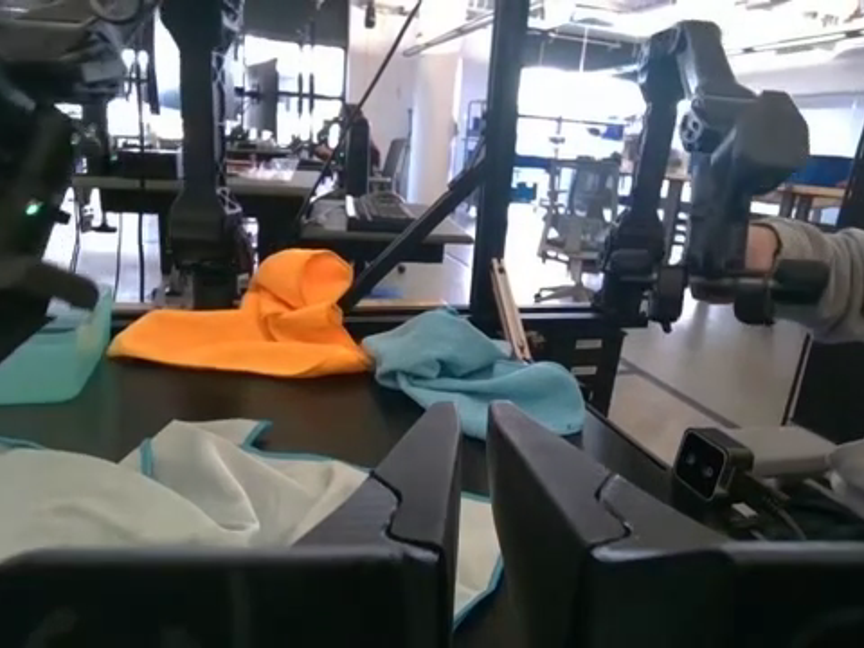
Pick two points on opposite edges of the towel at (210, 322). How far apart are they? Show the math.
Real span ≈ 23.7 cm
Edge pixels: (123, 331), (339, 309)
Span in pixels = √((339 − 123)² + (331 − 309)²) = 217 px
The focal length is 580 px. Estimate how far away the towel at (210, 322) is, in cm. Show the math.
Distance from the camera = focal length × real span / span in pixels = 580 × 23.7 / 217 = 63.3 cm
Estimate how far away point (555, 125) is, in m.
4.206
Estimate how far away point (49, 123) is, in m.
0.399
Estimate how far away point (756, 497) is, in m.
0.414
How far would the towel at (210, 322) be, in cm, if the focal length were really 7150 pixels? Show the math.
Distance from the camera = focal length × real span / span in pixels = 7150 × 23.7 / 217 = 780.9 cm
